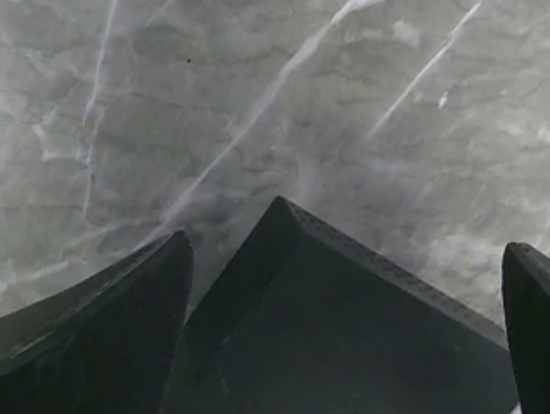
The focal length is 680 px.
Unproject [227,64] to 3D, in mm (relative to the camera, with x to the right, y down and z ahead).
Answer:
(-11, -36, 171)

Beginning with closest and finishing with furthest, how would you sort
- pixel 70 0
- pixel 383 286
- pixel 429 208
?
1. pixel 70 0
2. pixel 383 286
3. pixel 429 208

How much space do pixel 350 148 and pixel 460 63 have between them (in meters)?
0.040

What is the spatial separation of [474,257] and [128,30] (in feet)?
0.410

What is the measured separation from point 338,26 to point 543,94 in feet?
0.232

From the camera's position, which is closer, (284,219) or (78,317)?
(78,317)

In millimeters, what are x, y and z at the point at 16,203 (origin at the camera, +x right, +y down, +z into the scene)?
(-61, -1, 172)

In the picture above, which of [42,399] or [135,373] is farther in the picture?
[135,373]

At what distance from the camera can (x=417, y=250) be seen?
20.7 centimetres

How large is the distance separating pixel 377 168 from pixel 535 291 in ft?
0.279

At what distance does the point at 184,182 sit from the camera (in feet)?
0.591

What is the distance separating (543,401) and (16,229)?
0.128 m

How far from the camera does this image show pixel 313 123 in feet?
0.598

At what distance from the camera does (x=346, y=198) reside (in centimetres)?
19.4

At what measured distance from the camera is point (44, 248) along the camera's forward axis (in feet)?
0.585

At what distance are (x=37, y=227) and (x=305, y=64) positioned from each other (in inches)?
3.06

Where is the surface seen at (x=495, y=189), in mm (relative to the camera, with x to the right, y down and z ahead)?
(69, -5, 205)

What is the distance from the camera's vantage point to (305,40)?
173 mm

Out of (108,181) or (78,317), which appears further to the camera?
(108,181)

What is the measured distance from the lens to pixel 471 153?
198 millimetres

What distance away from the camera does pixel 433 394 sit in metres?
0.198

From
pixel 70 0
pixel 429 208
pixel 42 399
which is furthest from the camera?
pixel 429 208

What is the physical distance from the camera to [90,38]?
161mm
